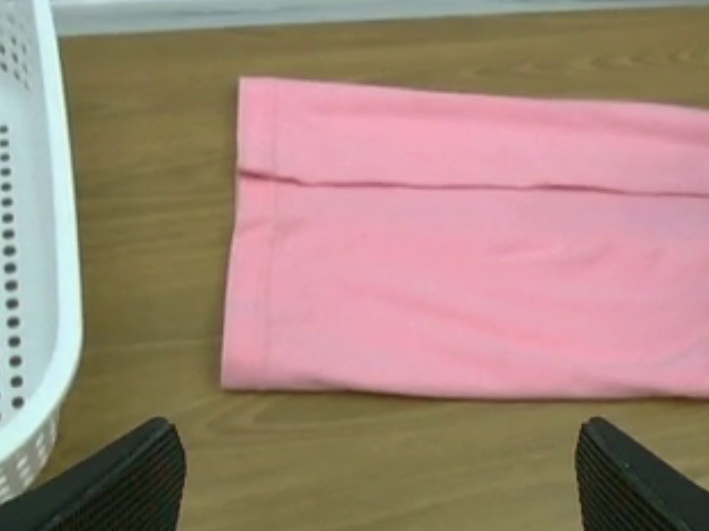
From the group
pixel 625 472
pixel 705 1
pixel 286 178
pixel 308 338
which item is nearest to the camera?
pixel 625 472

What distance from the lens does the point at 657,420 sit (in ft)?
1.518

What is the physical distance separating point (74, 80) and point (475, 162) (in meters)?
0.261

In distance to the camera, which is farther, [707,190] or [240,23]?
[240,23]

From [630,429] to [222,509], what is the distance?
0.701 ft

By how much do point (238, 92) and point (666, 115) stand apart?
294 mm

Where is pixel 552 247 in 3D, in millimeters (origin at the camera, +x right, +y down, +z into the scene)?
(120, -11, 532)

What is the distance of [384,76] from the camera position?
62.1 cm

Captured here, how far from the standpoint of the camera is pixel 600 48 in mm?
670

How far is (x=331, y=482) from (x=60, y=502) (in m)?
0.329

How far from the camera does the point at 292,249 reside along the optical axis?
50.9 cm

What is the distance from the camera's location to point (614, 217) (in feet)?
1.816

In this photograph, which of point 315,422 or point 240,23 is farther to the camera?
point 240,23

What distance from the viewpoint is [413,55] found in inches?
25.18

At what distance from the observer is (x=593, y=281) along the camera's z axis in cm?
51.8

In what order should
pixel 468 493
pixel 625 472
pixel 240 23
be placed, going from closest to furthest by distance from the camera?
pixel 625 472 → pixel 468 493 → pixel 240 23

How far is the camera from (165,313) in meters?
0.478

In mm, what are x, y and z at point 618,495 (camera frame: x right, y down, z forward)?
(35, 31, 115)

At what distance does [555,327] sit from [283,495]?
0.181 metres

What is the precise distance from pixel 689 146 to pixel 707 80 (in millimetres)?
85

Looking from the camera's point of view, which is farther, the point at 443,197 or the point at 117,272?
the point at 443,197

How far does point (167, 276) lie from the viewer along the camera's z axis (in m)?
0.493

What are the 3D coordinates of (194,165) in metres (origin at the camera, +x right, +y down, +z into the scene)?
(-0.095, -0.059, 0.549)
